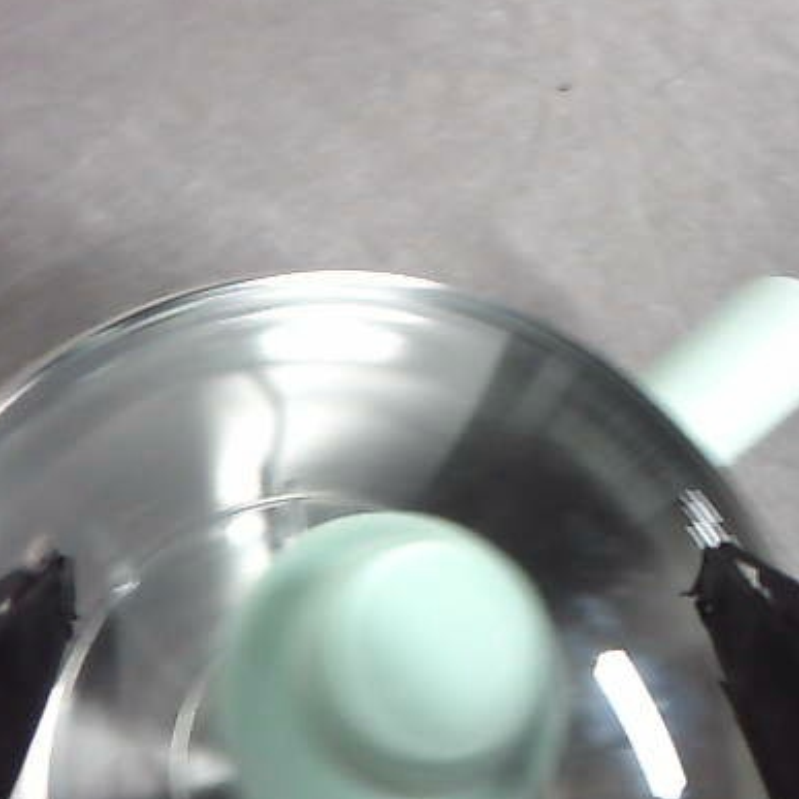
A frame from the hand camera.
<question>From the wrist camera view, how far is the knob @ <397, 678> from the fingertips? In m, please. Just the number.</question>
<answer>0.016</answer>
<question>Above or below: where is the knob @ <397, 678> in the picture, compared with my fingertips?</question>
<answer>below</answer>
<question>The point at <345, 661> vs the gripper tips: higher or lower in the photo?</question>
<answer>lower</answer>
